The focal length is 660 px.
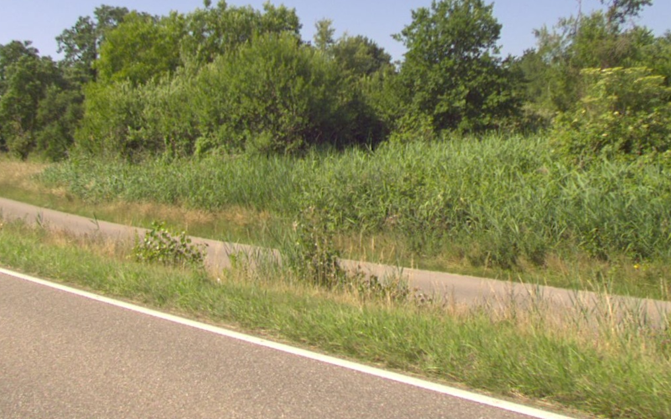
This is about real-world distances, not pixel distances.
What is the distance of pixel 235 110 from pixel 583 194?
54.1 ft

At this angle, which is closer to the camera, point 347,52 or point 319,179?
point 319,179

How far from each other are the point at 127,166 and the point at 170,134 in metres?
2.60

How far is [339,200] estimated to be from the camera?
60.9 feet

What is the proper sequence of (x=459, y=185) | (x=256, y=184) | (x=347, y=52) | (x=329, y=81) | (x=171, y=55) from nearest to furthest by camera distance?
(x=459, y=185) → (x=256, y=184) → (x=329, y=81) → (x=347, y=52) → (x=171, y=55)

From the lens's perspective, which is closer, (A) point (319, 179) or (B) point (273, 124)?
(A) point (319, 179)

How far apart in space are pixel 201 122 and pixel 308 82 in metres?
5.12

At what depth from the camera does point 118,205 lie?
84.4 ft

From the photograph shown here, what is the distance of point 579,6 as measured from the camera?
31820mm

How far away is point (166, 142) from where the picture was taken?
94.4ft

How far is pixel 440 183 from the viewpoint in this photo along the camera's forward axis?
1772 centimetres

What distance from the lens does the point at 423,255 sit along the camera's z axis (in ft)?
52.2

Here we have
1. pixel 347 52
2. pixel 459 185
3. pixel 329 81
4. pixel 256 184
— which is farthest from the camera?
pixel 347 52

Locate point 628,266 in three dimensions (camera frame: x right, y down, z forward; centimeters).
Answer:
(560, 103, 1315)

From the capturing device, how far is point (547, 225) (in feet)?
47.7

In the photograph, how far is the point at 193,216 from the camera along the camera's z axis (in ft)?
71.8

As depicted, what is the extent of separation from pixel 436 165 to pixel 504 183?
2.24 m

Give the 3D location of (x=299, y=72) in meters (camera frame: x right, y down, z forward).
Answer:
(-1.48, -5.43, 26.48)

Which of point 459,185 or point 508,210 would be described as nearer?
point 508,210

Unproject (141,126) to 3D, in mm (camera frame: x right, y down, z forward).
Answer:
(-9348, -3877, 31037)

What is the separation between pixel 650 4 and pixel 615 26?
5.76ft

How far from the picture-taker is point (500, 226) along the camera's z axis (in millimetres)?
15856

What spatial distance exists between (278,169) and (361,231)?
17.3 feet
